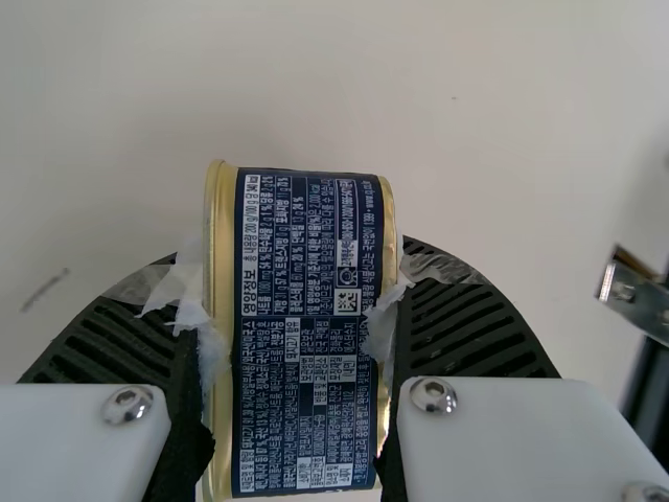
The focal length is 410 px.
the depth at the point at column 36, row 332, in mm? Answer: Approx. 164 mm.
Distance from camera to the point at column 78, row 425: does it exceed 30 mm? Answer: Yes.
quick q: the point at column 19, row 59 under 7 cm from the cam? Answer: No.
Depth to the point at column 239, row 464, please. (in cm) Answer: Approx. 10.3 cm.
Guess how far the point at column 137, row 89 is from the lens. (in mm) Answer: Approx. 184 mm.
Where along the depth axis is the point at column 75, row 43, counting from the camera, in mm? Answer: Approx. 178 mm.
